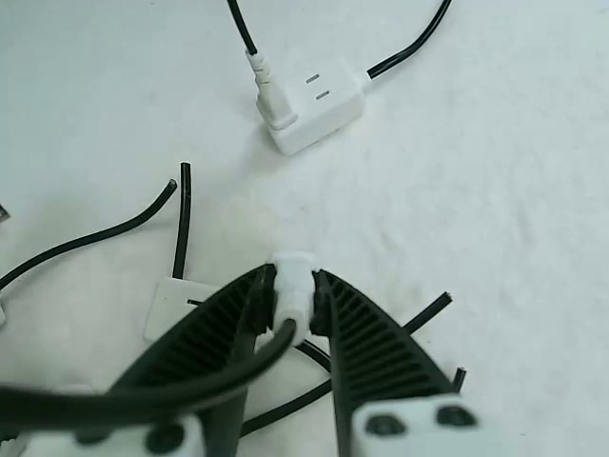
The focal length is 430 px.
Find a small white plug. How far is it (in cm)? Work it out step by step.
Pixel: (293, 290)
Edges: (275, 298), (313, 298)
Apparent size = 313 - 275 = 38 px
Actual size ≈ 1.1 cm
Depth = focal length * actual size / apparent size = 430 * 1.1 / 38 = 12.4 cm
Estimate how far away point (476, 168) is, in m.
0.19
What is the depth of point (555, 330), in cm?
16.3
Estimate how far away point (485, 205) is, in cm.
18.5
